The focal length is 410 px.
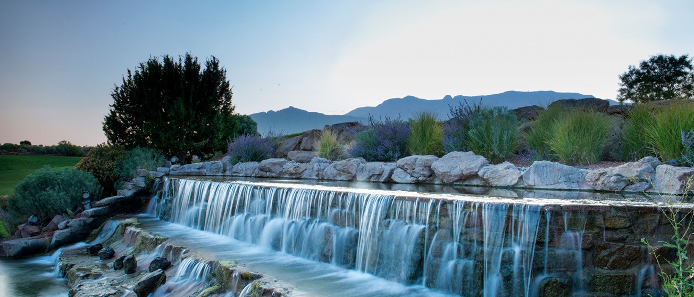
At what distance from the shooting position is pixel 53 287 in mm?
5592

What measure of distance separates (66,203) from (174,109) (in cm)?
498

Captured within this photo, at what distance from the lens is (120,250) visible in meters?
6.70

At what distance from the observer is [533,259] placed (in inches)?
140

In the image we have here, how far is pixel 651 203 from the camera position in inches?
152

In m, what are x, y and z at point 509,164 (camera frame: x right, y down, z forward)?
(2.75, 0.27, 6.92)

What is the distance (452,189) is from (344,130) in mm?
7530

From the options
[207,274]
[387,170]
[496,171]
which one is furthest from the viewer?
[387,170]

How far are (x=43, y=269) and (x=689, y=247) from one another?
838 cm

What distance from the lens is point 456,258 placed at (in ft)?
12.9

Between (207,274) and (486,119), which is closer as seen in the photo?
(207,274)

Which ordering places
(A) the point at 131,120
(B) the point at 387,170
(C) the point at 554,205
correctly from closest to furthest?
(C) the point at 554,205 < (B) the point at 387,170 < (A) the point at 131,120

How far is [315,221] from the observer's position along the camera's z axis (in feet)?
17.6

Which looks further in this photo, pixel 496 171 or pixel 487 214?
pixel 496 171

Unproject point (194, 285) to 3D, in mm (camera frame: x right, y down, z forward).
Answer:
(-1697, 1518, 4562)

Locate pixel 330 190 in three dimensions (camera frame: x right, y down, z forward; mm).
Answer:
(-216, 550, 5392)

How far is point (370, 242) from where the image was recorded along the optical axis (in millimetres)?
4605

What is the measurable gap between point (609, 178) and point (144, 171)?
30.8 feet

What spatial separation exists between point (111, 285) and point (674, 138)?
7977 millimetres

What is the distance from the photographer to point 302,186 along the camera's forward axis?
20.3ft

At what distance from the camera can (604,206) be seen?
355 cm

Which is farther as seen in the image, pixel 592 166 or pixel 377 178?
pixel 377 178

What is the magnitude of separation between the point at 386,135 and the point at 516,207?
250 inches
